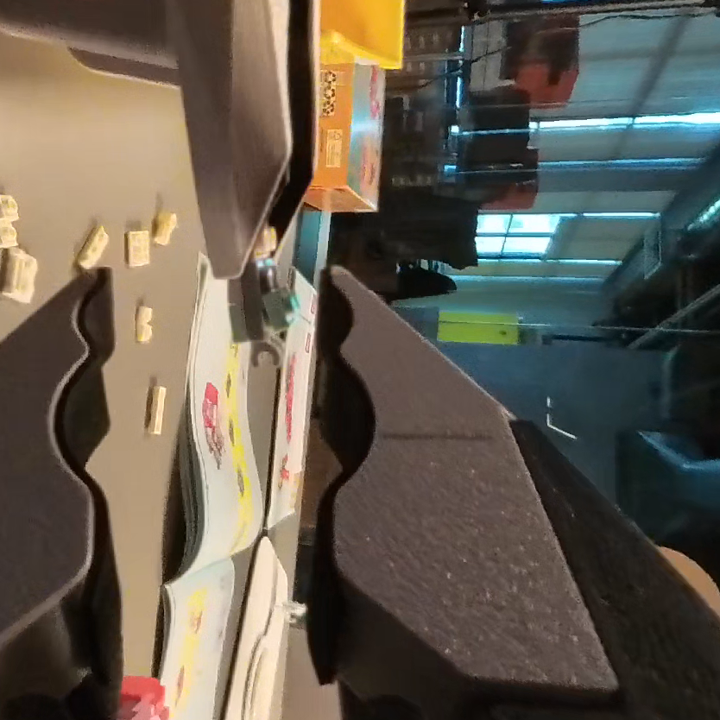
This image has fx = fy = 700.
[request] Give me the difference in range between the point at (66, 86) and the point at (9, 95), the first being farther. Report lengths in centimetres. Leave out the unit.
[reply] 3.6
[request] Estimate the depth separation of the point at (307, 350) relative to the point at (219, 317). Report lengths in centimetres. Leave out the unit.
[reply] 28.9
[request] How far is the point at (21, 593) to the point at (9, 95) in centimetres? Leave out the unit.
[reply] 20.0
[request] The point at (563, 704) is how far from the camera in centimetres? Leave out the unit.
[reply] 6.7
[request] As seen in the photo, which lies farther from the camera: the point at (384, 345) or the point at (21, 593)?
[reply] point at (384, 345)
